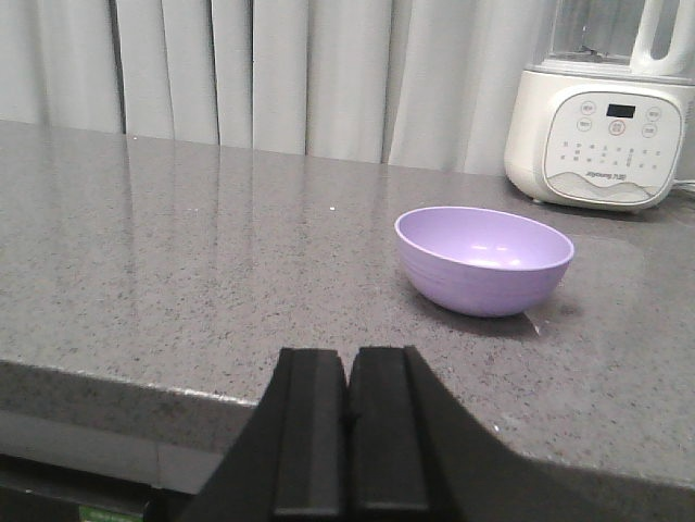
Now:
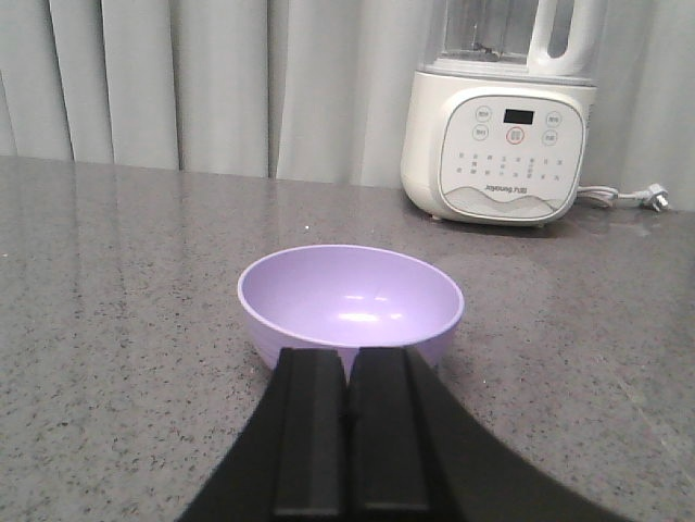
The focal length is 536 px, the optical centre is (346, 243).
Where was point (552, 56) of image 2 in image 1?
[654, 58]
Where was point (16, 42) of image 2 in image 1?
[182, 45]
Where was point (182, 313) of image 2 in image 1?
[339, 256]
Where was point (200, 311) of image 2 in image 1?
[352, 255]
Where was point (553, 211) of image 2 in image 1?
[649, 197]
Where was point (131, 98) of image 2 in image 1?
[271, 93]
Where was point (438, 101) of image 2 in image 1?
[546, 96]
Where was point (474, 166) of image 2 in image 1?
[576, 154]
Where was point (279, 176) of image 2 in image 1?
[391, 163]
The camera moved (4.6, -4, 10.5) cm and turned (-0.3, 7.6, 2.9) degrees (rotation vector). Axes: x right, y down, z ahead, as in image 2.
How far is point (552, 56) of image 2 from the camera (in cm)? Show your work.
In image 1: (654, 58)
Lens distortion: small
Corrected for the turn = (654, 58) rotated by (0.3, -7.6, -2.9) degrees = (557, 54)
Disparity in x = 557 - 552 = 5 px, too small to triangulate
Estimated depth: about 59.4 cm
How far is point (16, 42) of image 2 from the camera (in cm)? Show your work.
In image 1: (182, 45)
Lens distortion: small
Corrected for the turn = (182, 45) rotated by (0.3, -7.6, -2.9) degrees = (89, 42)
Disparity in x = 89 - 16 = 73 px
Pixels from centre = 89 - 346 = -257 px
Depth = (focal length * move right - pixels from centre * move ahead) / disparity = (536 * 4.6 - (-257) * 10.5) / 73 = (2465.6 - (-2698.5)) / 73 = 5164.1 / 73 = 70.7 cm
